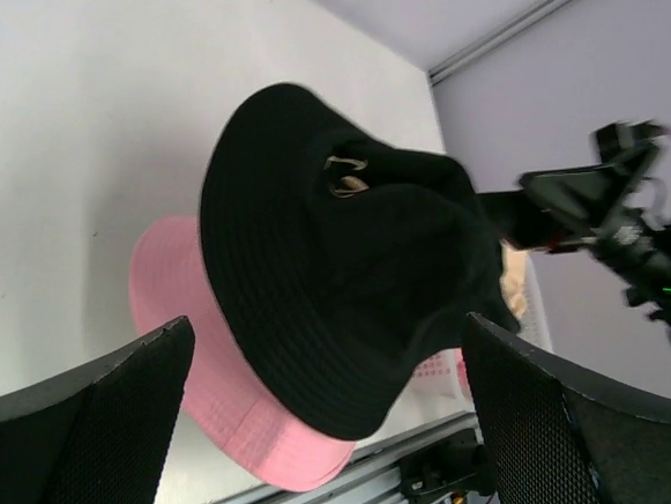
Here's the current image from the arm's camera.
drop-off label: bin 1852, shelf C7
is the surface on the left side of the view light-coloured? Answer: yes, it's pale grey or white
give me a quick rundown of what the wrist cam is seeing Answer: A black bucket hat is lying over a pink one on a pale surface. Two dark gripper fingers come in from the lower left and lower right. There's some blurry black hardware at the right edge and a few partly hidden items behind the hats.
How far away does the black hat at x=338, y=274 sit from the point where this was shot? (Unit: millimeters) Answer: 276
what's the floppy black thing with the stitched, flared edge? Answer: a bucket hat
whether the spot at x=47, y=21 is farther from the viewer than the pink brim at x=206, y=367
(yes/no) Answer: Yes.
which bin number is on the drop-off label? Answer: 1852
